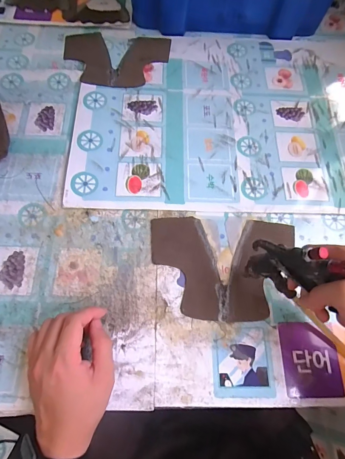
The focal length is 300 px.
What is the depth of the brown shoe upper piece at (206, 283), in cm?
40.9
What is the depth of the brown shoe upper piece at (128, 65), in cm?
55.8
